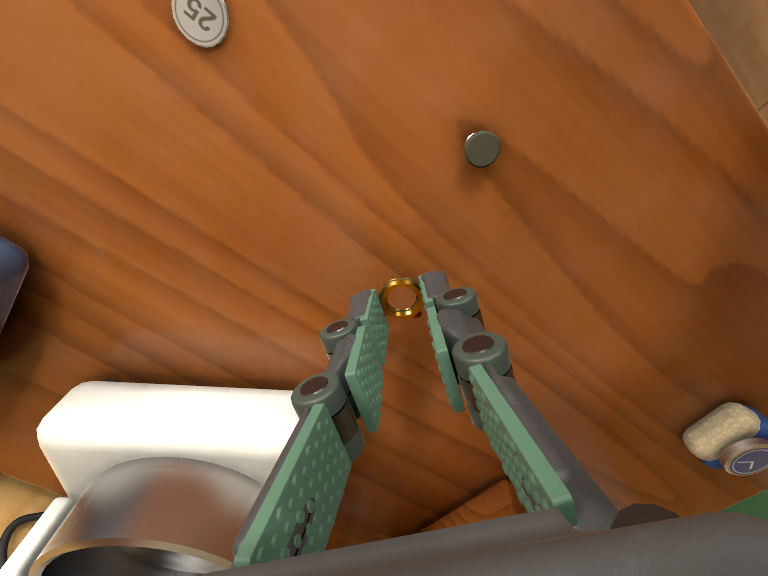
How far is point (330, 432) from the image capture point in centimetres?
10.7

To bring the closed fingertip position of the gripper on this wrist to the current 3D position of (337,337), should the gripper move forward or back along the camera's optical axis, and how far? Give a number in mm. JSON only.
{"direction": "back", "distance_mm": 24}

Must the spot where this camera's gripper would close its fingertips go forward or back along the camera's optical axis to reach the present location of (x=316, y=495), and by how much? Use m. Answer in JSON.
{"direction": "back", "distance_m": 0.076}

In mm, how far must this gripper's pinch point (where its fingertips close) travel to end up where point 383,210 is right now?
69

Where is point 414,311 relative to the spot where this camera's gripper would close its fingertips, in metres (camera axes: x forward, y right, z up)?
(0.019, 0.006, 0.003)

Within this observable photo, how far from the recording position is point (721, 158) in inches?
7.63

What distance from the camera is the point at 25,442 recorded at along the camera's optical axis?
300 mm

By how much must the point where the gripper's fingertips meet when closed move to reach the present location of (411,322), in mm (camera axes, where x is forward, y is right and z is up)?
(74, 9, -7)

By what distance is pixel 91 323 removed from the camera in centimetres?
24.3

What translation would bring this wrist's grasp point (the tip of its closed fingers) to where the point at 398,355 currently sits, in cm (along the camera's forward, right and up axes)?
(8.8, 0.1, -3.1)

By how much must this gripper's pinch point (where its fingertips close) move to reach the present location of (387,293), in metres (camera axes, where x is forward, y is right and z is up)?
(0.014, -0.007, 0.012)

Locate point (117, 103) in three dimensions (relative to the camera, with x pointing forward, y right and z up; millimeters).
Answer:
(181, -127, 88)

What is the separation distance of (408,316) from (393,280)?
21mm

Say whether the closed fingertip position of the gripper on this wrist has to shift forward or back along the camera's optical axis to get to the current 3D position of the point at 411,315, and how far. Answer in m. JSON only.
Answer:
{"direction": "forward", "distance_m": 0.021}

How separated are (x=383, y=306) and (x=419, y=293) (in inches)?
0.75

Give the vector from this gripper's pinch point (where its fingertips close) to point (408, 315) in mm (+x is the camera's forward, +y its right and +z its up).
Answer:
(21, 3, 1)

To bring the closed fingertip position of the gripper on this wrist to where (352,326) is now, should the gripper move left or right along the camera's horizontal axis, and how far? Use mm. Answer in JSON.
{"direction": "left", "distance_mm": 21}

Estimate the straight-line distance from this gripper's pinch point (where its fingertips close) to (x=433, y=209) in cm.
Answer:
7.1

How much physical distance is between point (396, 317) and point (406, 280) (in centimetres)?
2.1

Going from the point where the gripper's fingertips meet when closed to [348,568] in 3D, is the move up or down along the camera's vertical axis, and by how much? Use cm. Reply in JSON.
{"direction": "down", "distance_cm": 2.0}
